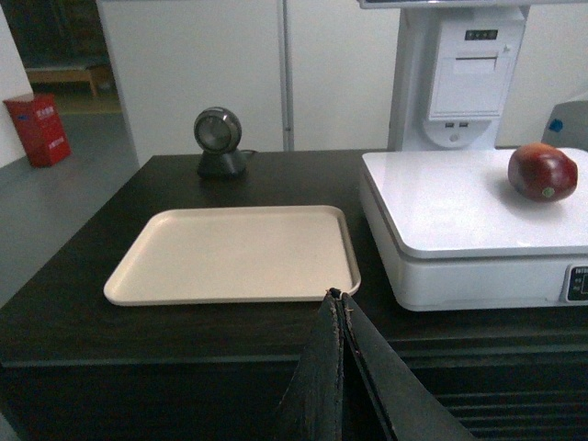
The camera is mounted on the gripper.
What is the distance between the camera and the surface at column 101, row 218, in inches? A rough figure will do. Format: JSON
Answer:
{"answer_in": 24}
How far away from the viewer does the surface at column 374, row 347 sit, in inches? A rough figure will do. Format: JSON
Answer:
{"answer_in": 3}
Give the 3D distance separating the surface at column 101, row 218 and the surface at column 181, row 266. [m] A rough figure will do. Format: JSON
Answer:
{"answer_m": 0.23}
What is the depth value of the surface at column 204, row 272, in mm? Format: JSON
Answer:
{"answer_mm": 474}
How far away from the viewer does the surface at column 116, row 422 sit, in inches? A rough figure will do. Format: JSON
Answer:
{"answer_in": 16}
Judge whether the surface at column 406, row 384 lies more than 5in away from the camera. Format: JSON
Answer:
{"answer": false}
